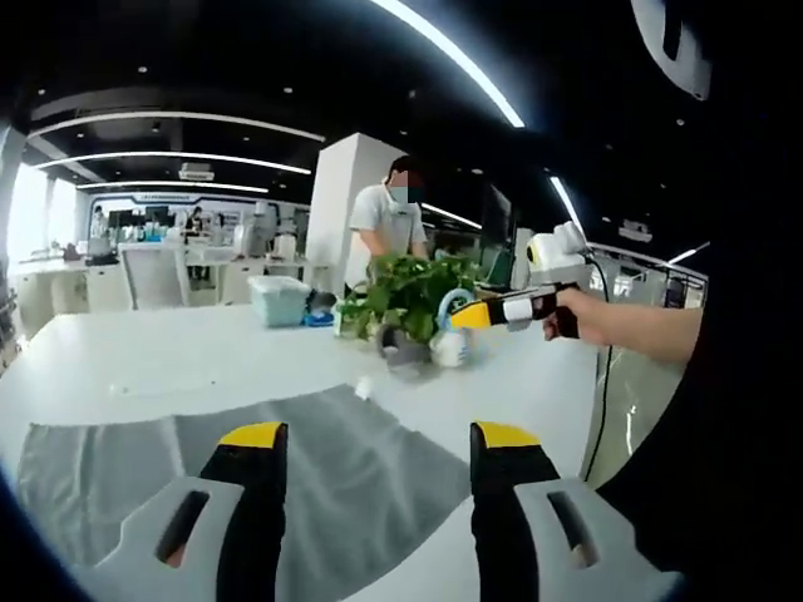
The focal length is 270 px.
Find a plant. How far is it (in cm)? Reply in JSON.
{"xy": [408, 287], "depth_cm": 68.8}
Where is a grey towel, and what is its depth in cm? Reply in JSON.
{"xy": [372, 485], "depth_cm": 28.2}
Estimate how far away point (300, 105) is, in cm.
247.4
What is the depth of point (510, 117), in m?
1.884
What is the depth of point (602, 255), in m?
4.613
